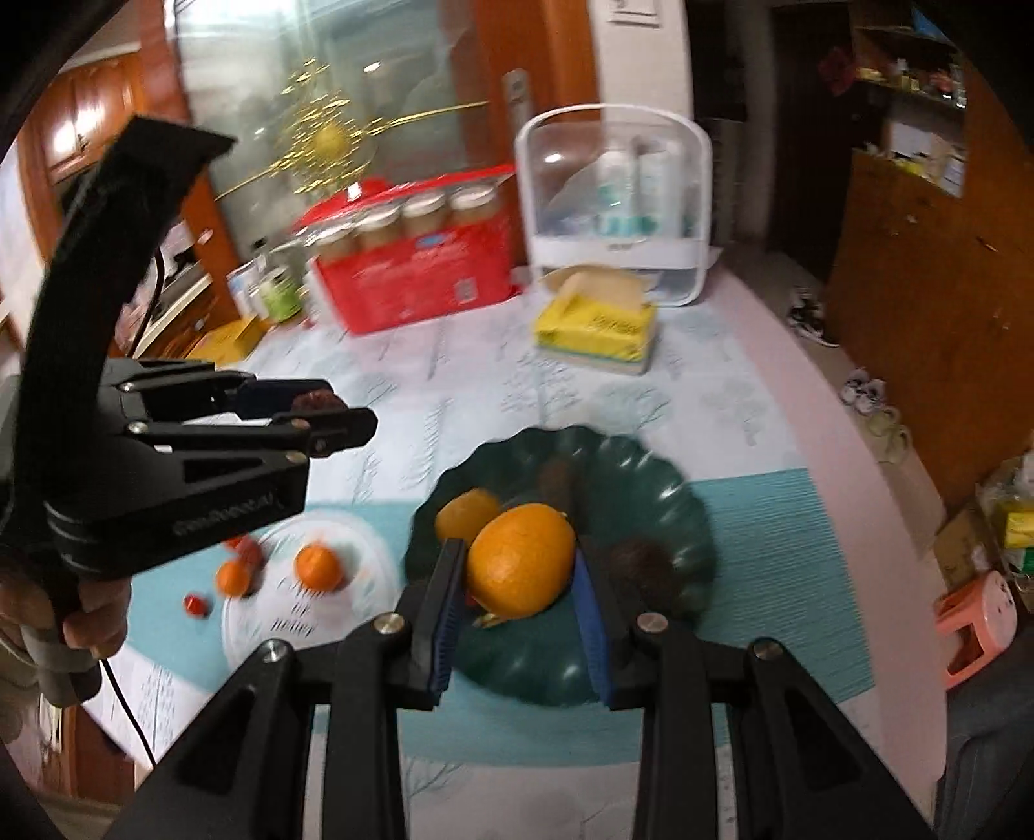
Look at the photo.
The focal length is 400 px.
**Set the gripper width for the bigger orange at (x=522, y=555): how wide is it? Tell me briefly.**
Best guess: 0.03 meters.

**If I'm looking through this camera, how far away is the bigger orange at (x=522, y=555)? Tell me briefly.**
0.11 meters from the camera.

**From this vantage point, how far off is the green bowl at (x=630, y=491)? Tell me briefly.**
Roughly 0.32 meters.

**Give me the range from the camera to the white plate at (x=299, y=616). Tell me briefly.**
It's about 0.29 meters away.

